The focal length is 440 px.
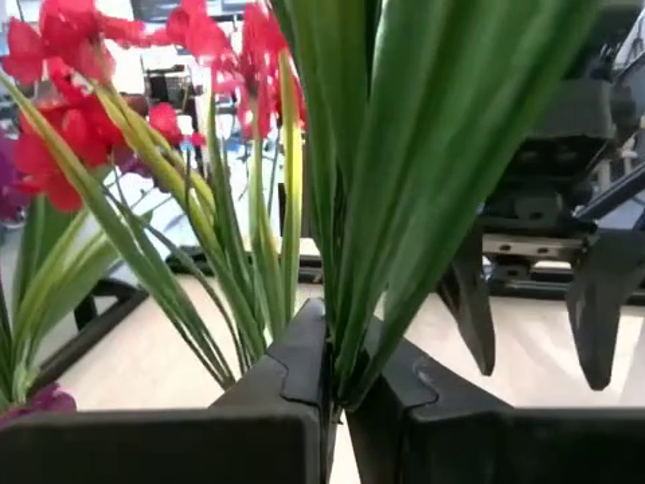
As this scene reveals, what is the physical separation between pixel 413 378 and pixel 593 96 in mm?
218

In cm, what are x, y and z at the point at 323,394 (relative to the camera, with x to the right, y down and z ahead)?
(0.0, 2.3, 6.6)

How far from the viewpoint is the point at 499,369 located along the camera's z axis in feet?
1.638

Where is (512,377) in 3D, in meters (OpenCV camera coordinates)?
(0.207, 0.148, 0.487)

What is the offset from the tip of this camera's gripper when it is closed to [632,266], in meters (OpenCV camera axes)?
(0.155, -0.007, 0.121)

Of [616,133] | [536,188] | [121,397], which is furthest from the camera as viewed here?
[121,397]

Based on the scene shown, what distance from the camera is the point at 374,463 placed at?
2.92 inches

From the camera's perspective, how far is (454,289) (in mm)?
247

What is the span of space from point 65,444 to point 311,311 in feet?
0.218

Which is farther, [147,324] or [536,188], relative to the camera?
[147,324]

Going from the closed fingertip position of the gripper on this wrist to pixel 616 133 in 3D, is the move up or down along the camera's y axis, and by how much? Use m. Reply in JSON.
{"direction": "up", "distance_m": 0.072}

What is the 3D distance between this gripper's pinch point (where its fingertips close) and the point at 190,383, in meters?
0.418

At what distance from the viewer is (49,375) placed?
0.471 meters

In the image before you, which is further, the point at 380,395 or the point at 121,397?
the point at 121,397

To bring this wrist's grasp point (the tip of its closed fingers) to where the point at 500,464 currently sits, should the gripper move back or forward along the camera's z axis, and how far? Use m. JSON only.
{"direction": "back", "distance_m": 0.072}

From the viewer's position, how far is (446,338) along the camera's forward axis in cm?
55.9

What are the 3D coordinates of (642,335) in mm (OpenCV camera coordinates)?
(393, 115, 556)

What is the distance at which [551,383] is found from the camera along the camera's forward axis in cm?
47.8

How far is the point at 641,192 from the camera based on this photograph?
0.537 metres

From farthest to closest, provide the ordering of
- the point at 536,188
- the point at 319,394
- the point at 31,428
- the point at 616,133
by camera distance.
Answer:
1. the point at 536,188
2. the point at 616,133
3. the point at 319,394
4. the point at 31,428

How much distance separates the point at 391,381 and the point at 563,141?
0.199 metres

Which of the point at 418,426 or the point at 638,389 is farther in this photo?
the point at 638,389

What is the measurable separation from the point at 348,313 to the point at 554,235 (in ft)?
0.700

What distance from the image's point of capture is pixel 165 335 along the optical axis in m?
0.560

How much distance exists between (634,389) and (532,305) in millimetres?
175

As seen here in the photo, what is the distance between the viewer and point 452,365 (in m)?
0.507

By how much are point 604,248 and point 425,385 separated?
216 millimetres
